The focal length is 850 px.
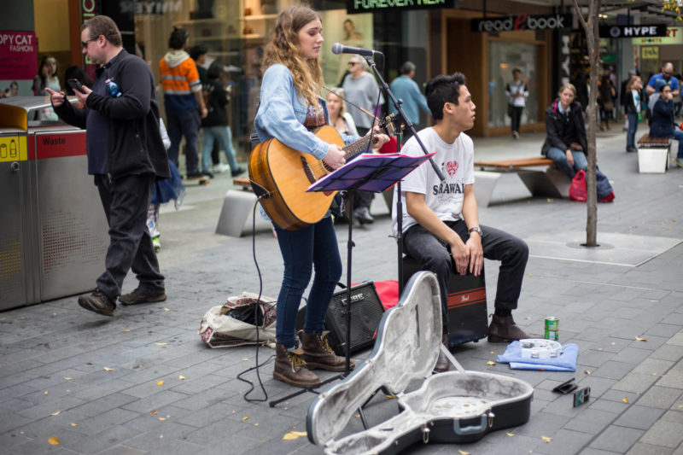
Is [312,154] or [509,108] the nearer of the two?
[312,154]

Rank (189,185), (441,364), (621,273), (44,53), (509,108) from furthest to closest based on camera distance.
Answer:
(509,108) > (189,185) > (44,53) > (621,273) > (441,364)

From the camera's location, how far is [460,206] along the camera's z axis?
5418mm

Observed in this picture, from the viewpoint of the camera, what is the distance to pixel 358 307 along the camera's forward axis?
5242 millimetres

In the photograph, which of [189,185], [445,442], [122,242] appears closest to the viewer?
[445,442]

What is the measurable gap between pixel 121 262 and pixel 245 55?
412 inches

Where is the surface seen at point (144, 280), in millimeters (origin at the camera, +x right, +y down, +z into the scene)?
(-1507, 405, 6539)

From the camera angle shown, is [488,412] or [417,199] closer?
[488,412]

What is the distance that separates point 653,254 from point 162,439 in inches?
220

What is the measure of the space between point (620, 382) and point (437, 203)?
153cm

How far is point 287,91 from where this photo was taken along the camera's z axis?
436cm

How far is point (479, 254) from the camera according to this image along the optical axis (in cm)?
518

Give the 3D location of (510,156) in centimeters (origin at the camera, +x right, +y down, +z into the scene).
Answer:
(355, -148, 1789)

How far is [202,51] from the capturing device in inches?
543

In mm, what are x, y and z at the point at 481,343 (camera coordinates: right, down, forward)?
(897, 742, 5453)

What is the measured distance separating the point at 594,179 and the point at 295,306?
4.77 m

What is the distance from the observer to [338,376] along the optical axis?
477 cm

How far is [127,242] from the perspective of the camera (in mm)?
6020

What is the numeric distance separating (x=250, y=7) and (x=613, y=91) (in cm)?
1684

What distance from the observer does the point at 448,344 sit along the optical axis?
202 inches

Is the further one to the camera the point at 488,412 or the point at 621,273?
the point at 621,273

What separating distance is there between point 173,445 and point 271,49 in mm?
2080

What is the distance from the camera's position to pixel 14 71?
10.2m
